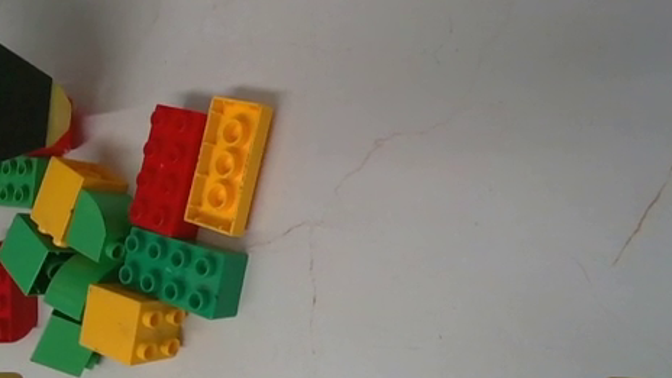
Prompt: Whats the length of the yellow-orange lego at (238, 123)
Answer in meters. A rough figure will do. Digits only.
Response: 0.06

Prompt: Quick one: depth of the yellow brick at (70, 177), in meters? A rough figure will do. Digits only.
Response: 0.31

Prompt: Find the distance between the red rectangular plastic brick at (173, 145) and the camera. Answer in meters. A rough figure will do. Digits only.
Response: 0.29

Prompt: What's the camera's distance to the yellow-orange lego at (238, 123), in meters? A rough figure will do. Digits only.
Response: 0.27

